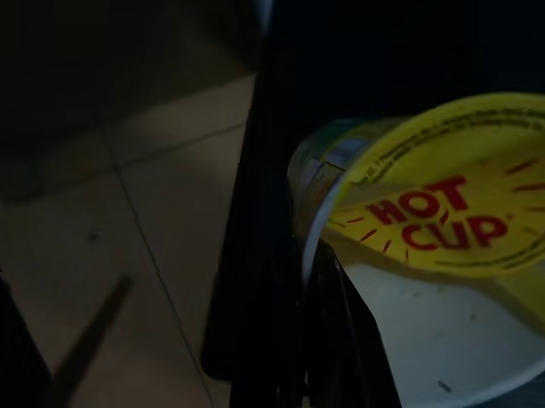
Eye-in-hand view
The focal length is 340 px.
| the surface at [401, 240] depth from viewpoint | 14 cm |
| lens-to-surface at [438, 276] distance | 13 cm |
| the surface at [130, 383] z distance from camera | 80 cm |
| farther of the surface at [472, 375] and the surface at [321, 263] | the surface at [472, 375] |
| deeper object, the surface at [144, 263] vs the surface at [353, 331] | the surface at [144, 263] |
